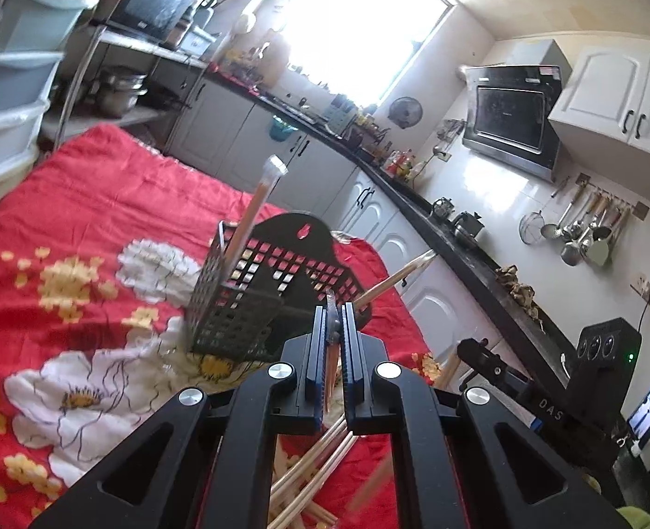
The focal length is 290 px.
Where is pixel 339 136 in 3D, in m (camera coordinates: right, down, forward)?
(0.122, -1.061, 2.213)

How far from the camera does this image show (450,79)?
2.043 m

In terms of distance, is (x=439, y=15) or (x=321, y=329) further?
(x=439, y=15)

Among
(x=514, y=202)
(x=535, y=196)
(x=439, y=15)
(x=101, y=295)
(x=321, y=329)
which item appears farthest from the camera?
(x=439, y=15)

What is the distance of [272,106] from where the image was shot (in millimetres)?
1601

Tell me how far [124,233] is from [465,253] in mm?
1033

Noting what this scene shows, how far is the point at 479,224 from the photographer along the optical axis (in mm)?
1340

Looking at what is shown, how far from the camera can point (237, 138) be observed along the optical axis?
169.4 cm

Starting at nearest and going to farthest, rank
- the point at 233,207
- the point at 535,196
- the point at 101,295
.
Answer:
the point at 101,295
the point at 233,207
the point at 535,196

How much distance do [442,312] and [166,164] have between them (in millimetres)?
790

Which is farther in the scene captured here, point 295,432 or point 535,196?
point 535,196

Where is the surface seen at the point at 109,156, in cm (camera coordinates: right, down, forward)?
(-39.7, -19.0, 38.8)

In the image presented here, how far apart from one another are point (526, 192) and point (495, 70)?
76.2cm

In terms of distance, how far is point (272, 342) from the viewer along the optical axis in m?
0.291

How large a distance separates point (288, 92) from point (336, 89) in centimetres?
40.9

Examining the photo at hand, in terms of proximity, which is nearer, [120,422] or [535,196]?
[120,422]

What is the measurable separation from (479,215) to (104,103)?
6.453 feet

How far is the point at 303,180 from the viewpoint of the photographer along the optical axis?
1.903 meters

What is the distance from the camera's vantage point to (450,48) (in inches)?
74.75

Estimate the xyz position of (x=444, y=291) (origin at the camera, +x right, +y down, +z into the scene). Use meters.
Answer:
(0.348, 0.081, 0.782)

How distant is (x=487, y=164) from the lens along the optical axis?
1.536 metres

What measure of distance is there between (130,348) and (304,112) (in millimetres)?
2155

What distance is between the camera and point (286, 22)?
1.741 m
